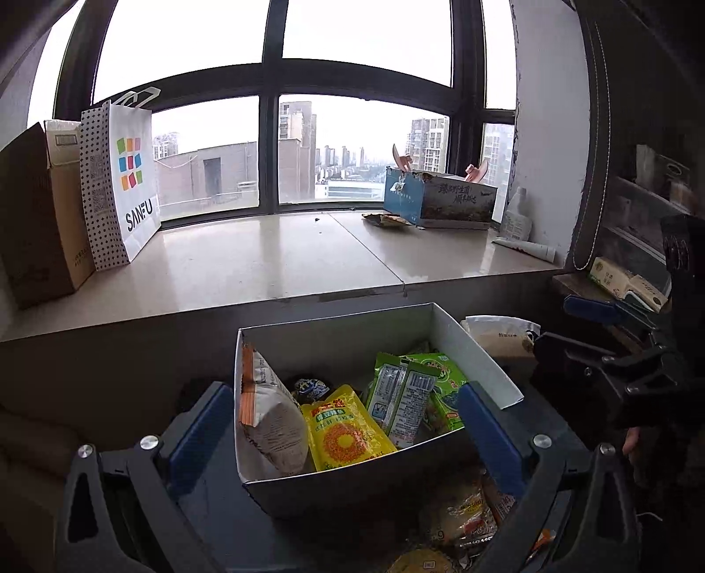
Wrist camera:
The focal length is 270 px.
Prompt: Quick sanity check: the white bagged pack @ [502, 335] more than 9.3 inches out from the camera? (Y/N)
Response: Y.

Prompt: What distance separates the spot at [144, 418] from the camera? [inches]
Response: 15.1 inches.

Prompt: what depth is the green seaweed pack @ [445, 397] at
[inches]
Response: 11.5 inches.

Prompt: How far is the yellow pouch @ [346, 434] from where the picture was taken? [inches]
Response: 10.8 inches.

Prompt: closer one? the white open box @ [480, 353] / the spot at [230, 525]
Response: The spot at [230, 525].

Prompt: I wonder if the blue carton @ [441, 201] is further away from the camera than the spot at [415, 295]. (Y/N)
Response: Y.

